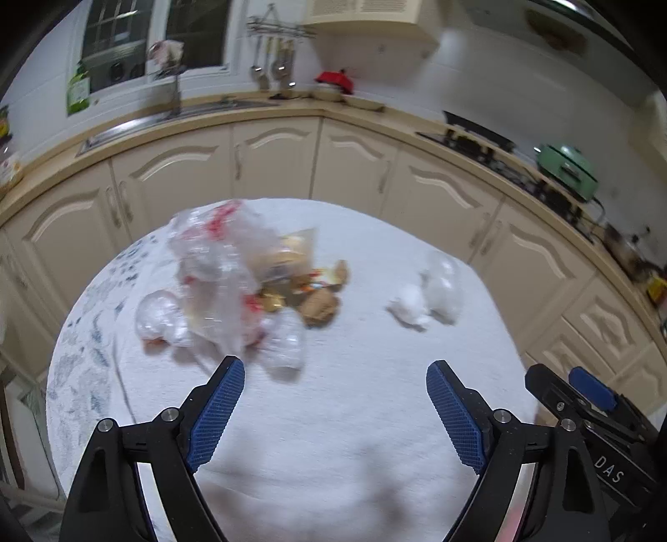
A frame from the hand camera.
[request] Camera-to-spot at [370, 110] range?
[reply] Roughly 1194 mm
[request] the depth at the spot at [223, 392]?
[reply] Roughly 89 mm
[request] The spot at [370, 110] is how far from the spot at [279, 292]?
[reply] Roughly 1406 mm
[request] How far is the spot at [223, 392] to the spot at [459, 371]?
[reply] Roughly 249 mm
[request] Is the spot at [459, 371] nearer to the camera than the spot at [369, 113], or the other way round?
[reply] The spot at [459, 371]
